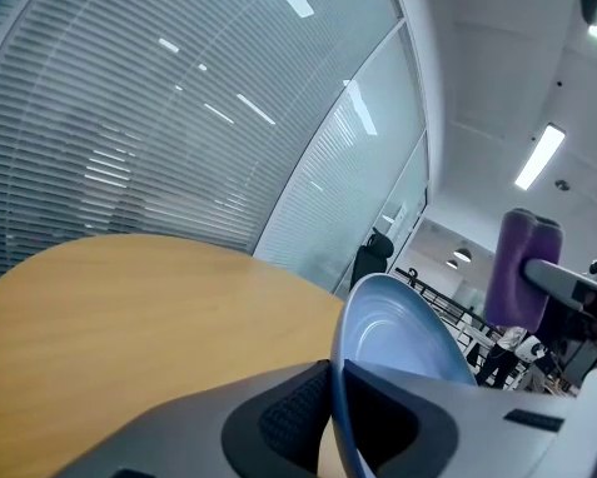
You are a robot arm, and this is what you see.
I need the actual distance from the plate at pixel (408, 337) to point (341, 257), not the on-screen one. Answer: In the real scene, the plate at pixel (408, 337) and point (341, 257) are separated by 1.411 meters, point to point.
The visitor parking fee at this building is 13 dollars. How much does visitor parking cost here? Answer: 13 dollars
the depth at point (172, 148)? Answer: The picture puts point (172, 148) at a depth of 0.515 meters.
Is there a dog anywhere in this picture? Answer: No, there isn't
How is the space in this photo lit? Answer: Brightly, by ceiling lights
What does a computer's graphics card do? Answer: It processes and produces the images shown on the screen.
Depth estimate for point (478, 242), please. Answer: In camera coordinates, point (478, 242) has a depth of 2.494 meters.
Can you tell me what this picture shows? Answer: A gripper holds a light blue plate beside a wooden-looking tabletop, with glass walls, blinds and an indoor workspace behind it.
